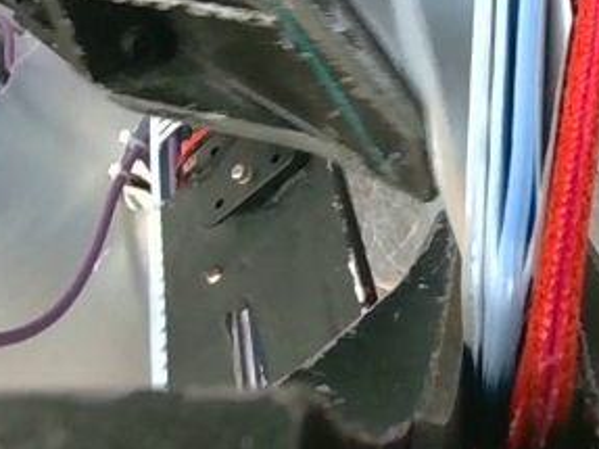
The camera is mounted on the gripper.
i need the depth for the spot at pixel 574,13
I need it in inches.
3.8 inches

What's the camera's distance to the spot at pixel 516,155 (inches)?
3.7 inches

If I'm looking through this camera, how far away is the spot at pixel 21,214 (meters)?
0.672 meters

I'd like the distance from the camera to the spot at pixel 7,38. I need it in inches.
33.1 inches

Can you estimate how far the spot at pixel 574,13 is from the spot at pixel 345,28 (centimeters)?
4.2 centimeters

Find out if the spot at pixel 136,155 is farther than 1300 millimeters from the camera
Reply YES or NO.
NO

